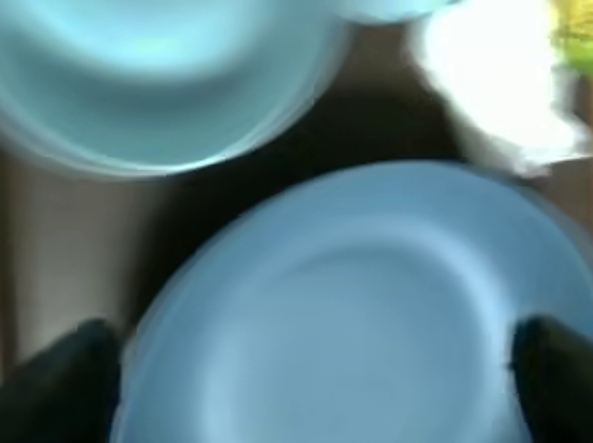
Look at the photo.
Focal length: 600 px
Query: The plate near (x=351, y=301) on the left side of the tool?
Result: No.
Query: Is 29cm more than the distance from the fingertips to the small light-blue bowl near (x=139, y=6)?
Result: Yes.
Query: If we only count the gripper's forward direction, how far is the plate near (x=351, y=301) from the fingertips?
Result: About 0.127m.
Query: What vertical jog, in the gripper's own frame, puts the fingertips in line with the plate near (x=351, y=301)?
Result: Down: 0.103m.
